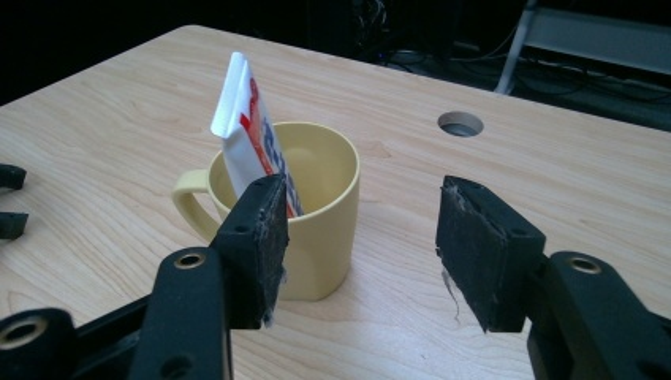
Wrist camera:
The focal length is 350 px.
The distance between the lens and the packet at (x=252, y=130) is 14 cm.
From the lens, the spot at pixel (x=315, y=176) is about 25 cm away.
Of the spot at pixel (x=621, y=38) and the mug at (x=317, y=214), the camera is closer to the mug at (x=317, y=214).
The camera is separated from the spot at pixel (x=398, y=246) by 27 cm.
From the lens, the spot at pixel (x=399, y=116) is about 40 cm away.
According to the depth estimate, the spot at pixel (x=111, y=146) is 39 cm from the camera.
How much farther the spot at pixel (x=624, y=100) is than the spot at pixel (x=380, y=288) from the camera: 135 cm.
